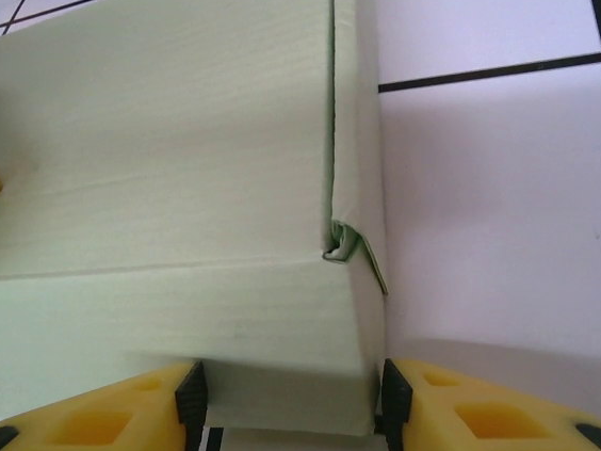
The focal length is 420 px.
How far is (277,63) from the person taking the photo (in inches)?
4.16

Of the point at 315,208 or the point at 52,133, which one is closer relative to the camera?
the point at 315,208

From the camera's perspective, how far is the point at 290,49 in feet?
0.349

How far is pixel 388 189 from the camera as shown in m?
0.121

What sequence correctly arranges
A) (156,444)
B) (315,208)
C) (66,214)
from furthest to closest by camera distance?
(66,214), (315,208), (156,444)

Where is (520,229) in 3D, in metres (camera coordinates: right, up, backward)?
(0.054, -0.001, -0.105)

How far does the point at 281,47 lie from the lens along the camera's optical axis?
108 millimetres

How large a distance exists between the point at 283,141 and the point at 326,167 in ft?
0.043

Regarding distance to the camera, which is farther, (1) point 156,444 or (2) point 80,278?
(2) point 80,278

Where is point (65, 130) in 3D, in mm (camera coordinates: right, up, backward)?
(-70, 28, -122)

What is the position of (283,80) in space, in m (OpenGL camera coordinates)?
(-0.004, 0.035, -0.102)

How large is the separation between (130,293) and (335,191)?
49 mm

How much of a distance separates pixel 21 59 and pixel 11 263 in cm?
9.2

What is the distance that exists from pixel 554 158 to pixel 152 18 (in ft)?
0.413

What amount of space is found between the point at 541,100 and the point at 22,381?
16.1 centimetres

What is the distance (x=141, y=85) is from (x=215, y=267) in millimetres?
68

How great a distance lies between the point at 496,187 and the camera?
112 millimetres

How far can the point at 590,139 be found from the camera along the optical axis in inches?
4.31

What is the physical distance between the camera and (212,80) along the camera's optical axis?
0.363 ft

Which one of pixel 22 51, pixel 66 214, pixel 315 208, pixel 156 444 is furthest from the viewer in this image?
pixel 22 51

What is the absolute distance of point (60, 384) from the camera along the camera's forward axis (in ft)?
0.347

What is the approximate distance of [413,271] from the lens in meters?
0.109

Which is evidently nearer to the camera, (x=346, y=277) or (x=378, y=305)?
(x=346, y=277)
